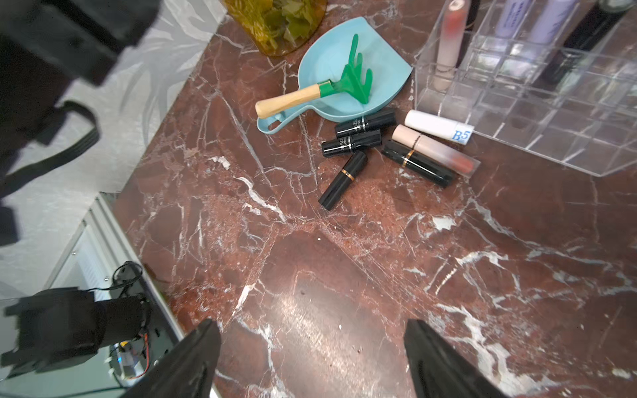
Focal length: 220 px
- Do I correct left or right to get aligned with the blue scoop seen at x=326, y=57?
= right
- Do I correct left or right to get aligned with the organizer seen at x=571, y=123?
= right
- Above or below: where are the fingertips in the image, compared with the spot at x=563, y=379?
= above
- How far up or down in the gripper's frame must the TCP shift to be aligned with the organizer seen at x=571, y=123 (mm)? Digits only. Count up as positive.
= 54
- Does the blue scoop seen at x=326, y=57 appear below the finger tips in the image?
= no
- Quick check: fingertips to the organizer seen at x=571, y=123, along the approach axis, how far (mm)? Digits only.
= 161
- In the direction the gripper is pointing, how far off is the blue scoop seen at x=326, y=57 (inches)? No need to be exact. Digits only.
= 13
